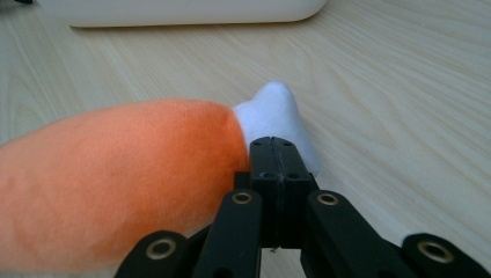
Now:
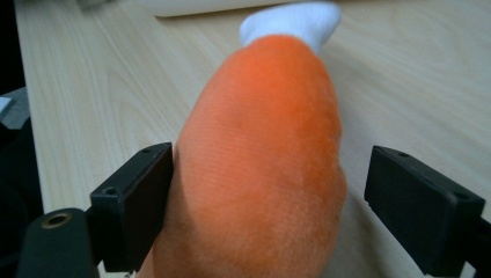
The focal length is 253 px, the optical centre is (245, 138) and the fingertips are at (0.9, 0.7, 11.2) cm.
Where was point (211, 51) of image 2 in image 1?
[117, 62]
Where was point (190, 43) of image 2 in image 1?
[99, 53]
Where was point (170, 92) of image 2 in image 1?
[72, 97]
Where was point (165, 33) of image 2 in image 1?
[76, 42]
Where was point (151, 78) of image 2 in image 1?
[54, 83]
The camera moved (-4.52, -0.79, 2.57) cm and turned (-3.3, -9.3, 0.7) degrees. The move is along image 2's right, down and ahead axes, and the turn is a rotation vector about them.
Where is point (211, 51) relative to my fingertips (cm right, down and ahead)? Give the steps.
In image 1: (117, 62)
Lens distortion: small
Without the rotation = (117, 62) rotated by (3.3, 9.3, -0.7) degrees = (162, 53)
Parallax in x = 162 - 211 = -49 px
Pixels from centre = 162 - 245 = -83 px
Depth = (focal length · move right - pixels from centre · move ahead) / parallax = (253 · (-4.52) - (-83) · 2.57) / (-49) = (-1143.56 - (-213.31)) / (-49) = -930.25 / (-49) = 19.0 cm
Right of the camera = (x - centre x) · depth / focal length = (211 - 245) · 19.0 / 253 = -2.6 cm
Down from the camera = (y - centre y) · depth / focal length = (51 - 138) · 19.0 / 253 = -6.5 cm
Offset = (right, down, depth) - fingertips = (-2.6, -6.5, 19.0) - (0.9, 0.7, 11.2) = (-3.5, -7.2, 7.8) cm
Between the fingers? no
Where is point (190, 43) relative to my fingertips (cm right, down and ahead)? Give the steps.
In image 1: (99, 53)
Lens distortion: small
Without the rotation = (99, 53) rotated by (3.3, 9.3, -0.7) degrees = (146, 45)
Parallax in x = 146 - 190 = -44 px
Pixels from centre = 146 - 245 = -99 px
Depth = (focal length · move right - pixels from centre · move ahead) / parallax = (253 · (-4.52) - (-99) · 2.57) / (-44) = (-1143.56 - (-254.43)) / (-44) = -889.13 / (-44) = 20.2 cm
Right of the camera = (x - centre x) · depth / focal length = (190 - 245) · 20.2 / 253 = -4.4 cm
Down from the camera = (y - centre y) · depth / focal length = (43 - 138) · 20.2 / 253 = -7.6 cm
Offset = (right, down, depth) - fingertips = (-4.4, -7.6, 20.2) - (0.9, 0.7, 11.2) = (-5.3, -8.3, 9.0) cm
Between the fingers? no
